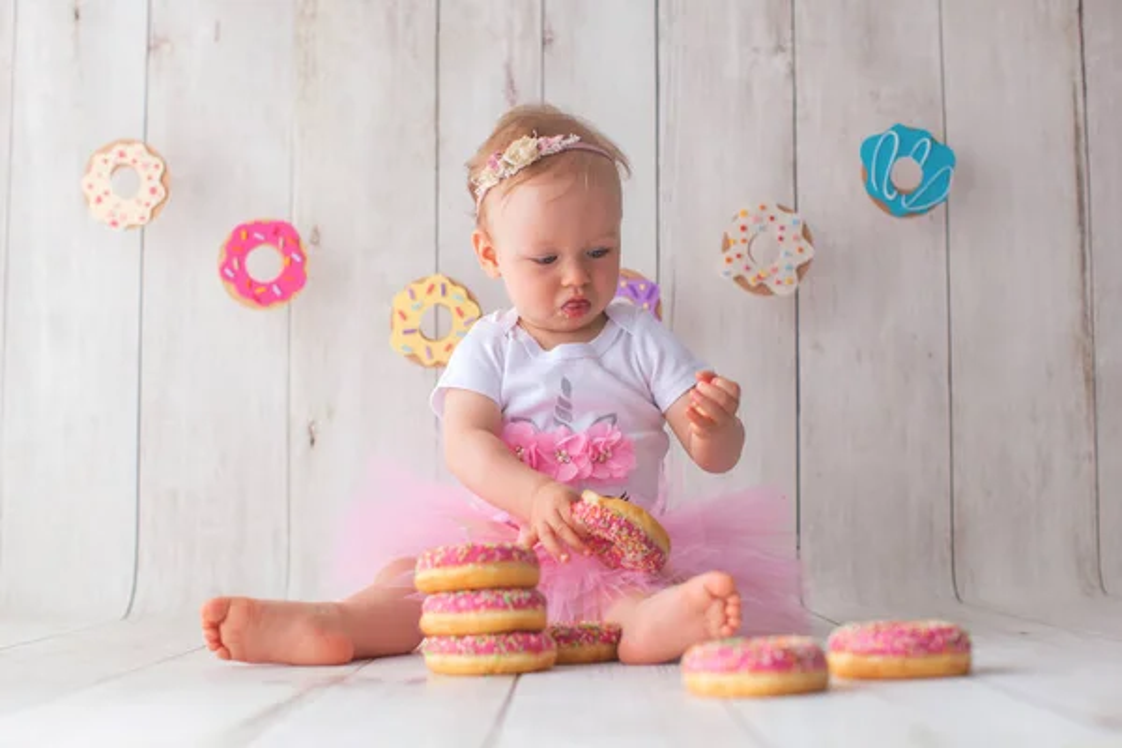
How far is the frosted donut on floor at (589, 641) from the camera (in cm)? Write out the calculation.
Edge pixels: (550, 635), (620, 632)
Actual size ≈ 7.2 cm
Apparent size = √((620 − 550)² + (635 − 632)²) = 70 px
Focal length ≈ 1290 px
Distance = focal length × actual size ÷ apparent size = 1290 × 7.2 ÷ 70 = 132.7 cm
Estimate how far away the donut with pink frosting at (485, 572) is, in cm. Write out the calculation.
Edge pixels: (413, 573), (539, 564)
Actual size ≈ 12.1 cm
Apparent size = √((539 − 413)² + (573 − 564)²) = 126 px
Distance = focal length × actual size ÷ apparent size = 1290 × 12.1 ÷ 126 = 123.9 cm
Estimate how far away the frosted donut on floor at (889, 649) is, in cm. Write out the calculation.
Edge pixels: (826, 649), (971, 649)
Actual size ≈ 12.6 cm
Apparent size = 971 − 826 = 145 px
Distance = focal length × actual size ÷ apparent size = 1290 × 12.6 ÷ 145 = 112.1 cm
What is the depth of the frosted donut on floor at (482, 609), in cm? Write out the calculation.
Edge pixels: (419, 618), (546, 610)
Actual size ≈ 12.0 cm
Apparent size = √((546 − 419)² + (618 − 610)²) = 127 px
Distance = focal length × actual size ÷ apparent size = 1290 × 12.0 ÷ 127 = 121.9 cm
